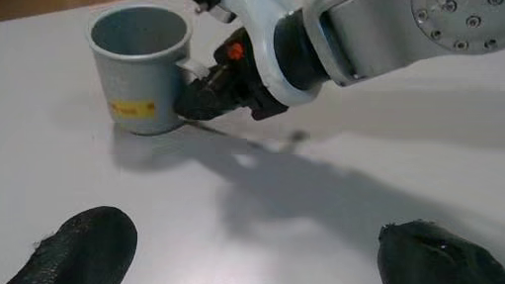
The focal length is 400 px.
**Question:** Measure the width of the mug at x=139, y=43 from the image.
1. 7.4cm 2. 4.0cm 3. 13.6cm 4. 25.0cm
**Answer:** 1

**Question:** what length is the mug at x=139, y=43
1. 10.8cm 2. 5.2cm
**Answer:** 1

